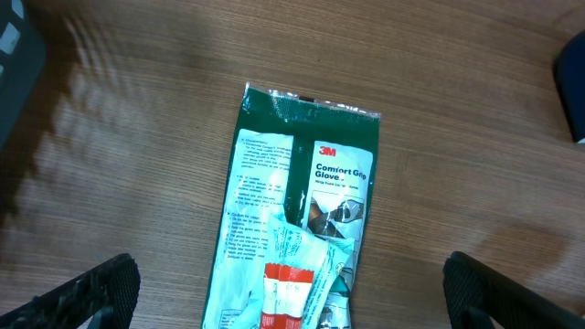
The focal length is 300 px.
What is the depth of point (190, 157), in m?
0.27
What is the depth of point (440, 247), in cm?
28.9
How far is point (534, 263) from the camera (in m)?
0.30
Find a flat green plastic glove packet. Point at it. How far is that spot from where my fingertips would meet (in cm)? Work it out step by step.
Where the fingertips would meet: at (293, 270), depth ≈ 9.5 cm
Flat green plastic glove packet: at (311, 183), depth ≈ 26.9 cm
Forward = object depth − fingertip depth = 26.9 − 9.5 = 17.4 cm
Right of the fingertips ≈ 1.4 cm
Down from the fingertips ≈ -1.8 cm
Total distance = √(forward² + right² + down²) = √(17.4² + 1.4² + (-1.8)²) = 17.5 cm
